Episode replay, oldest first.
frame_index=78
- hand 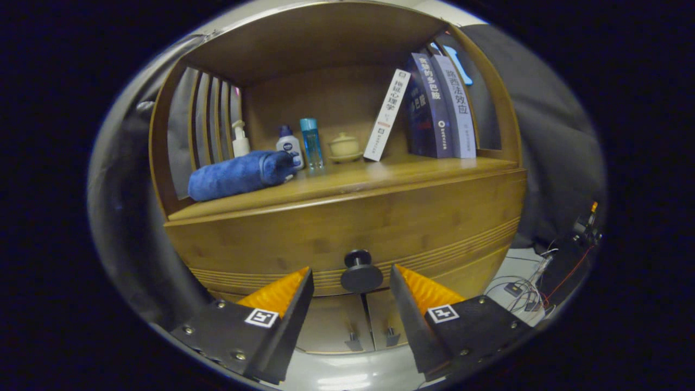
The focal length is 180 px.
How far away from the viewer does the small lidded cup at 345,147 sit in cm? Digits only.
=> 38.2
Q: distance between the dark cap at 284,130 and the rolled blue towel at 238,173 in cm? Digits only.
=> 25.1
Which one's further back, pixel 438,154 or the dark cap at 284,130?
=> dark cap at 284,130
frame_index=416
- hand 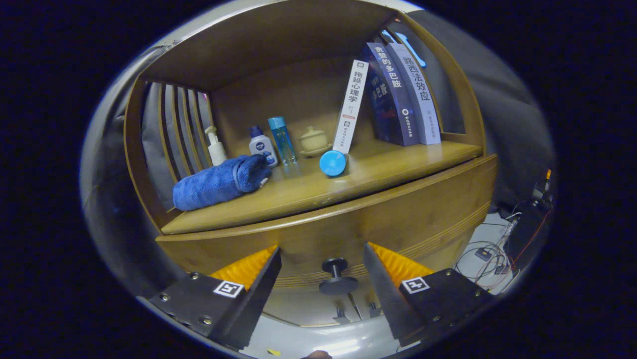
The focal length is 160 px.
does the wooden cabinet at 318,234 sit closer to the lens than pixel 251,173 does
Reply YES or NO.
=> YES
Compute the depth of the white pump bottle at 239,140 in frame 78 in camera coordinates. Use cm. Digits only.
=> 35.6
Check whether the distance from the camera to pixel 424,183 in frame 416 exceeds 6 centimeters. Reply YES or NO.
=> YES
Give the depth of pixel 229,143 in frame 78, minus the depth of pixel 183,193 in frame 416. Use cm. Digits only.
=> 14.8
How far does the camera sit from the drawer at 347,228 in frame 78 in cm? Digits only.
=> 16.8
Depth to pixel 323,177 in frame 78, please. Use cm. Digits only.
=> 24.1
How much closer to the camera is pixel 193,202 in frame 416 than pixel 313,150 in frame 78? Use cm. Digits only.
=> 20.1
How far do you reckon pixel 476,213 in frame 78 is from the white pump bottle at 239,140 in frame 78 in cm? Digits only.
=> 50.9
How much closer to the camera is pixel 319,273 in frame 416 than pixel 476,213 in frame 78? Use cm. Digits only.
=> 3.2
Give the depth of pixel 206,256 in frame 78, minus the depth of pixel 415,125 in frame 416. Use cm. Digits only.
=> -7.9
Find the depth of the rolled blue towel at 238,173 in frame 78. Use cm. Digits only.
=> 20.6
